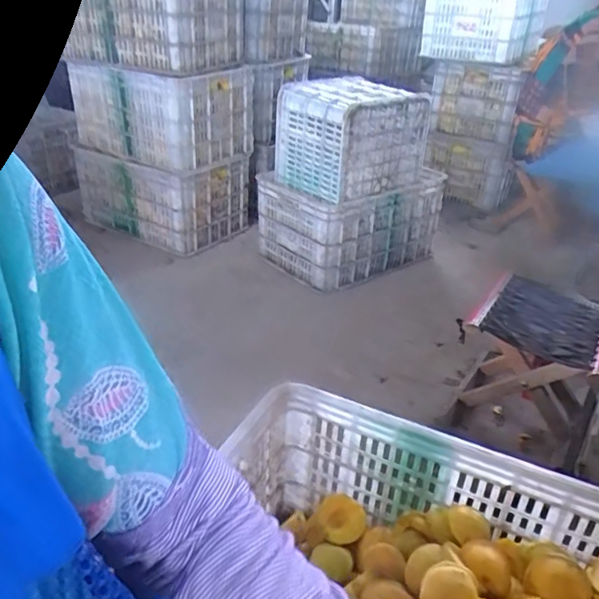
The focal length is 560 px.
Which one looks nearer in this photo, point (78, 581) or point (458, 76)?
point (78, 581)

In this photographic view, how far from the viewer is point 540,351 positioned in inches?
40.55

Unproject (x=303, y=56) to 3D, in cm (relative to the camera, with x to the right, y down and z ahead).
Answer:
(1.6, -86.9, 198.9)

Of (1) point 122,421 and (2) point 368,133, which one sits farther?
(2) point 368,133

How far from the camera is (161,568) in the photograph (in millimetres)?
290

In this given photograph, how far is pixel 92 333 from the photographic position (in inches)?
9.88

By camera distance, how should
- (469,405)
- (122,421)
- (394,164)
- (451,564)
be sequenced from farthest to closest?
(394,164) → (469,405) → (451,564) → (122,421)

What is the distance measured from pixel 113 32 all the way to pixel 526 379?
1.407 m

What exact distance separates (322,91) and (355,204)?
317 millimetres

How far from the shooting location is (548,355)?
1027 mm

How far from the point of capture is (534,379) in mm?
1078

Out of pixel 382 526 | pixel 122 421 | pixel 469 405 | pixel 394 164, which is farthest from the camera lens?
pixel 394 164

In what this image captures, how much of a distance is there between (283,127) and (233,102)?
21.2 cm

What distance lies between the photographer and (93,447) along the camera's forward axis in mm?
246

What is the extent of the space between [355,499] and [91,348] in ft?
2.267

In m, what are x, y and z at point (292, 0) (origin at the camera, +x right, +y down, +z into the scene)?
(-0.023, -1.020, 1.898)

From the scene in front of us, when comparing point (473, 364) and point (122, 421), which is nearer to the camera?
point (122, 421)

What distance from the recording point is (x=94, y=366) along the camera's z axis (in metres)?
0.247

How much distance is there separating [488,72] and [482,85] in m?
0.071

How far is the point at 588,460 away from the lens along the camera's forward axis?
1.073 meters

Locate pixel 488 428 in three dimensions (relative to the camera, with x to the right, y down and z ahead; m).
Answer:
(0.418, 0.285, 1.226)

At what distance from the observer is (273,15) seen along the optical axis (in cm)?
179.3

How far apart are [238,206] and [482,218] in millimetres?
966
